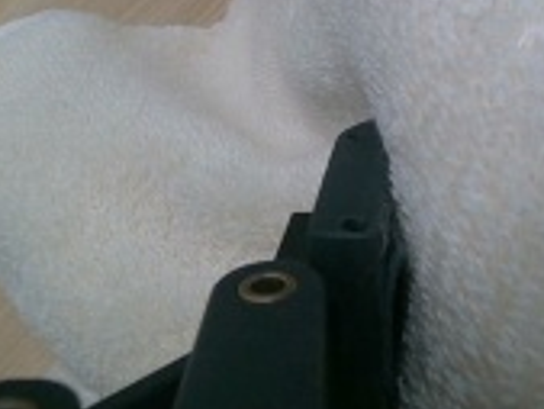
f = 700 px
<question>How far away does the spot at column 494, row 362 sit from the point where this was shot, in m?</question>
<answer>About 0.079 meters.</answer>
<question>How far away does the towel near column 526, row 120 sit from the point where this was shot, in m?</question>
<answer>About 0.078 meters.</answer>
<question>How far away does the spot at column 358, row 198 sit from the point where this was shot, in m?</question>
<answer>About 0.084 meters.</answer>
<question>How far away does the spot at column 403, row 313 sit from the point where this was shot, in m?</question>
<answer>About 0.086 meters.</answer>
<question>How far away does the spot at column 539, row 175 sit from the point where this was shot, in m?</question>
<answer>About 0.077 meters.</answer>
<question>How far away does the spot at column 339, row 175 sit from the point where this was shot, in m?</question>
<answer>About 0.089 meters.</answer>
